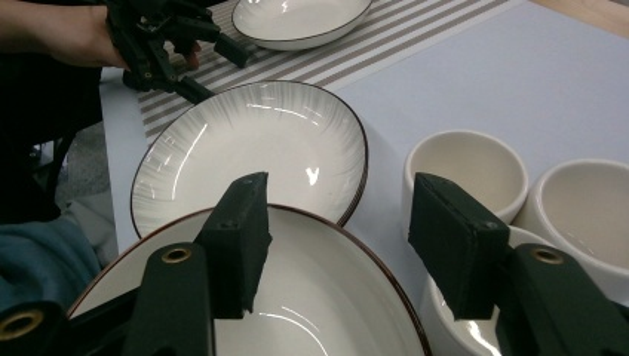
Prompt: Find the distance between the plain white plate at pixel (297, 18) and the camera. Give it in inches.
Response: 16.9 inches

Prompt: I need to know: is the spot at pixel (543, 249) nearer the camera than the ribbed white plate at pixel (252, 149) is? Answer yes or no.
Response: yes

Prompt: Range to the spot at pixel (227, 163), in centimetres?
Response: 28.2 centimetres

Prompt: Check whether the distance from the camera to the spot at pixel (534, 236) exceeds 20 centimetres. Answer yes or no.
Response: no

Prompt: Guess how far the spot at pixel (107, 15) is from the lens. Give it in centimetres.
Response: 30.0 centimetres

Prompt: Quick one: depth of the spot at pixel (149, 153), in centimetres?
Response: 26.5 centimetres

